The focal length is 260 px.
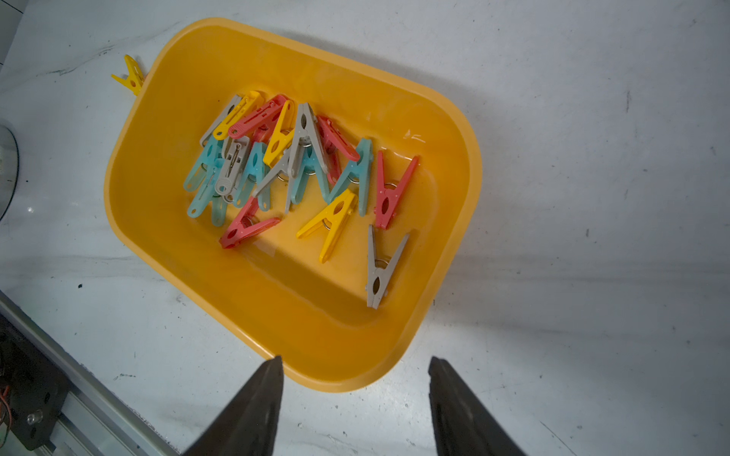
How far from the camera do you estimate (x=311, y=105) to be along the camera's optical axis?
0.21 m

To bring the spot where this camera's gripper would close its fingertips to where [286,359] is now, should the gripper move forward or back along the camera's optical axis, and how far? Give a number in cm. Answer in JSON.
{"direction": "forward", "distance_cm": 4.9}

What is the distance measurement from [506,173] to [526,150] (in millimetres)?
20

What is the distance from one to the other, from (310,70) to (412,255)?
14.1cm

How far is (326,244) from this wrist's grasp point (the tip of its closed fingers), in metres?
0.11

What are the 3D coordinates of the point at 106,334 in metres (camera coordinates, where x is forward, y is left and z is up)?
(0.262, 0.258, -0.102)

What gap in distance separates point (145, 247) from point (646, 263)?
329 mm

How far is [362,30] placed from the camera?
8.95 inches

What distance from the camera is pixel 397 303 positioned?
0.19 metres

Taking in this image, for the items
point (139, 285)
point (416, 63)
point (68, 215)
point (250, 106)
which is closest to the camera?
point (416, 63)

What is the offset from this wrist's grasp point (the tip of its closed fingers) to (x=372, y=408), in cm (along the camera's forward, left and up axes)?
(9.4, -1.0, -7.4)

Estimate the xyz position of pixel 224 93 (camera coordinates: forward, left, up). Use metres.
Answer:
(0.244, 0.126, 0.120)

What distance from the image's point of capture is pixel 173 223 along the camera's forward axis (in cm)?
22.5

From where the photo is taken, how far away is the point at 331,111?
21.0 centimetres

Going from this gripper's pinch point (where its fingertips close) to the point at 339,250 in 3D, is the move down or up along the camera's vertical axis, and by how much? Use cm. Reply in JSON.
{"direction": "up", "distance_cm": 3.3}

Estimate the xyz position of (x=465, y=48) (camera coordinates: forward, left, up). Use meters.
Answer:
(0.202, -0.086, 0.133)

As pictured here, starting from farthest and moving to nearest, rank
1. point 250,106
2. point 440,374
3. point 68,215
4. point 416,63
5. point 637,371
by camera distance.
point 68,215
point 250,106
point 416,63
point 637,371
point 440,374

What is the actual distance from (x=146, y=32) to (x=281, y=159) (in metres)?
0.26

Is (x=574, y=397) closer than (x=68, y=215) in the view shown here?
Yes

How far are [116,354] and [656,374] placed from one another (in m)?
0.43

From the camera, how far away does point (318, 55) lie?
0.16 meters

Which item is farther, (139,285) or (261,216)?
(139,285)

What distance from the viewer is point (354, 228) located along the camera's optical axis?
205 mm

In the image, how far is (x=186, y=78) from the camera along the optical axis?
217 millimetres

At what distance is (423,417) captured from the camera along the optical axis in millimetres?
180

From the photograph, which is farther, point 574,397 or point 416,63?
point 416,63

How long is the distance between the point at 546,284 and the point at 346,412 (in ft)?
0.55
